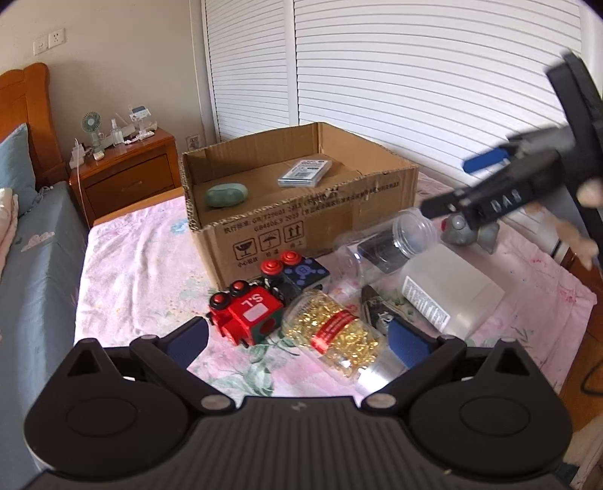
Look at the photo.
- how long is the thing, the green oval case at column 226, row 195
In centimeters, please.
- About 5.8 cm.
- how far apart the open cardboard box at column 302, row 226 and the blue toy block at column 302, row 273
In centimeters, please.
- About 4.8 cm.
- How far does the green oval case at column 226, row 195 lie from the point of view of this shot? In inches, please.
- About 13.7 in.
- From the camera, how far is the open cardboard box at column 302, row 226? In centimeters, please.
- About 26.4 cm.
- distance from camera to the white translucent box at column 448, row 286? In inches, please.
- About 7.9 in.
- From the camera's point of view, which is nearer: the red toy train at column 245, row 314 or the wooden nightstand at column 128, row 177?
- The red toy train.
